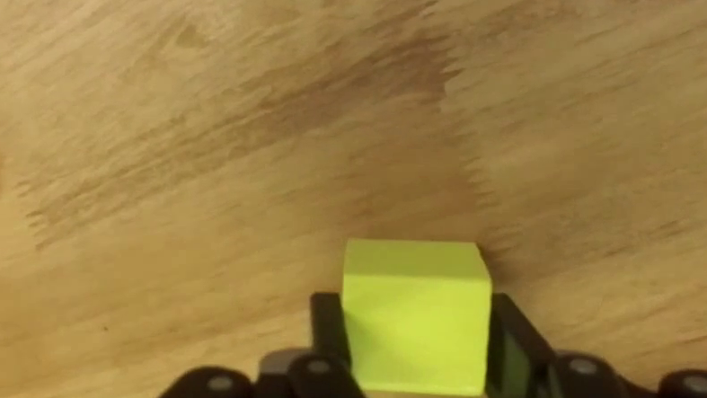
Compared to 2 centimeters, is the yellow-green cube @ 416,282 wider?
Yep.
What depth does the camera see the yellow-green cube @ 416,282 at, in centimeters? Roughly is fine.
About 15 centimeters.
